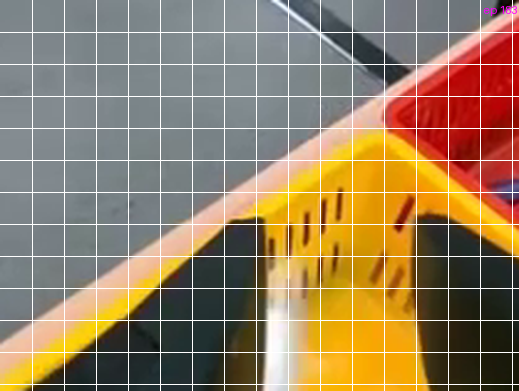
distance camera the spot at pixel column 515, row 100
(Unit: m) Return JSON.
{"result_m": 0.31}

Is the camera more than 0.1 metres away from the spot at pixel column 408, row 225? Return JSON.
{"result": true}

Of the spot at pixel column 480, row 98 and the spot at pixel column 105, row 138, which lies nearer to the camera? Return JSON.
{"result": "spot at pixel column 480, row 98"}

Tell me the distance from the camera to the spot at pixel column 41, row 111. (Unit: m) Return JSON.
{"result_m": 1.50}

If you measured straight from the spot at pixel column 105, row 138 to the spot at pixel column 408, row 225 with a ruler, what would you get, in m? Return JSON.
{"result_m": 1.26}

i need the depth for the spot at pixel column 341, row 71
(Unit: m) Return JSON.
{"result_m": 1.63}

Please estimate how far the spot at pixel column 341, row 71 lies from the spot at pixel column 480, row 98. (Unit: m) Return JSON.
{"result_m": 1.36}

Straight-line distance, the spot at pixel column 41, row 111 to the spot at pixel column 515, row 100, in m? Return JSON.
{"result_m": 1.29}

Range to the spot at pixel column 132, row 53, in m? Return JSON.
{"result_m": 1.61}

